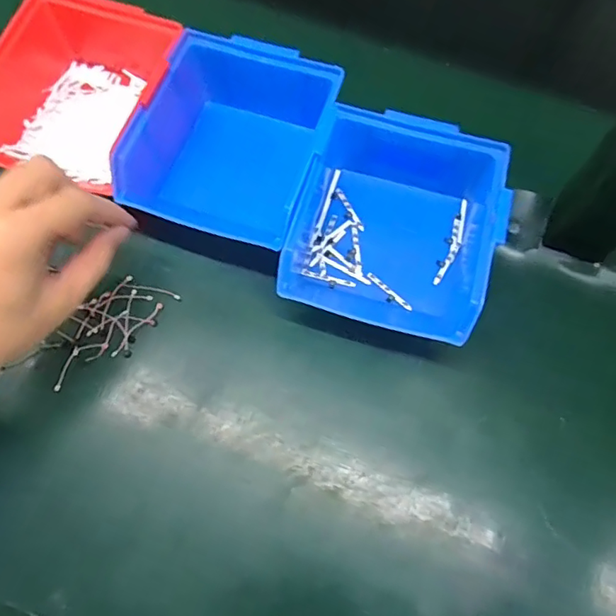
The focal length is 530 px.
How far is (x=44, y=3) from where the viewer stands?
384mm

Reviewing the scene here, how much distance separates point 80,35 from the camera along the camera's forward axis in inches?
16.81

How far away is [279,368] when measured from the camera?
352 mm

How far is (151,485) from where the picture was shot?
1.066 feet

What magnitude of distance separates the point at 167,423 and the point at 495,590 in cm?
22.1

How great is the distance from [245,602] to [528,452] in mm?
197

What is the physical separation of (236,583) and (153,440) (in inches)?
3.89

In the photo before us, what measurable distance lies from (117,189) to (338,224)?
15.5 cm

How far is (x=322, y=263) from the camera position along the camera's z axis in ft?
1.241

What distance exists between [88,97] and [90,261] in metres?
0.183

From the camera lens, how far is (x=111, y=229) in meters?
0.324

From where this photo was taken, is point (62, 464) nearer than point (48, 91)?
Yes

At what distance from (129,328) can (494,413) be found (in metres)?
0.249

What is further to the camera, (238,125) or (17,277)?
(238,125)

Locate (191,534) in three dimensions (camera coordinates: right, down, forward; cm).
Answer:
(-6.9, 13.5, 31.4)

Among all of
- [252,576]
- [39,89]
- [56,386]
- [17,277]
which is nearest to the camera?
[17,277]

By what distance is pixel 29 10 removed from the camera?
37.6 centimetres

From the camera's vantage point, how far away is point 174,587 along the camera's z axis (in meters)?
0.304

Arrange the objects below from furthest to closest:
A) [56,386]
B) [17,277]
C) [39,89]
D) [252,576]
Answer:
[39,89]
[56,386]
[252,576]
[17,277]

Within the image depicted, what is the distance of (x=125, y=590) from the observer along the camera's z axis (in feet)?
0.991

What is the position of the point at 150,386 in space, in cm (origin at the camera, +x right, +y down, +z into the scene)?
(-10.3, 5.1, 34.6)

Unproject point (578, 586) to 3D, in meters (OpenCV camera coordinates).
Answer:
(0.160, 0.165, 0.312)
